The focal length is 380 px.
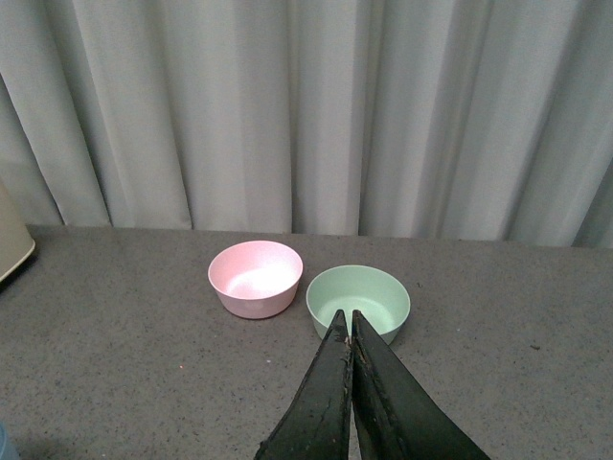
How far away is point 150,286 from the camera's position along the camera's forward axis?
52.8cm

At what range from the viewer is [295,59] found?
0.535m

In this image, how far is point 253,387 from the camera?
39.2cm

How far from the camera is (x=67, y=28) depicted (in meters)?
0.508

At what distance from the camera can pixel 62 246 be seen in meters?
0.606

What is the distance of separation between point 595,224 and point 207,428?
0.677 meters

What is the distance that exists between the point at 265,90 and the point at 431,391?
428 mm

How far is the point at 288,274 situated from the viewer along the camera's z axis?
1.707 ft

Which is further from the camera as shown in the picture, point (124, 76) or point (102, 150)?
point (102, 150)

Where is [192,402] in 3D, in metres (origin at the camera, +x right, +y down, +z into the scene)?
(-0.113, 0.167, 0.376)

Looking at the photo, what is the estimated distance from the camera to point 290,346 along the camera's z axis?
43.7 cm

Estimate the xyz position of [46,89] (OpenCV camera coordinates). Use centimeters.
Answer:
(-35.8, -20.0, 51.9)

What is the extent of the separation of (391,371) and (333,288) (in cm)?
41.4

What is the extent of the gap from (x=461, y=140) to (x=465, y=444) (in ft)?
1.998

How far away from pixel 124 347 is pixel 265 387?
0.578 feet

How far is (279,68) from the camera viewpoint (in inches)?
20.46

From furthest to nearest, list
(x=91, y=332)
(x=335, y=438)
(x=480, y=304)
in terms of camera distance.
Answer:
(x=480, y=304) > (x=91, y=332) > (x=335, y=438)

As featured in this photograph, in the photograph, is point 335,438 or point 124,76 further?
point 124,76

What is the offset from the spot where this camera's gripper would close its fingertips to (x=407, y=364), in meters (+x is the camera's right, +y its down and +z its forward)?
(0.102, 0.120, 0.316)

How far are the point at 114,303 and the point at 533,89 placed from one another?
629 millimetres

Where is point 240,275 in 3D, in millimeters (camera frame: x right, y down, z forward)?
(-93, 57, 535)

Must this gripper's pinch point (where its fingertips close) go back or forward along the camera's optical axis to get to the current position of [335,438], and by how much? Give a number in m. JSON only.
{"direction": "back", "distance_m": 0.040}

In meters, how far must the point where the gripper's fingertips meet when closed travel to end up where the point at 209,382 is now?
0.342

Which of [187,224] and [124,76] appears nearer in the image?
[124,76]

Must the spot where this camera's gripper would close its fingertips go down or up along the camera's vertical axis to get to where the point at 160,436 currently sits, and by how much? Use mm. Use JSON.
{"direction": "down", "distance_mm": 163}

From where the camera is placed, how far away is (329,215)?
2.099 ft

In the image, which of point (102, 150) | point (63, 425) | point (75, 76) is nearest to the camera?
point (63, 425)
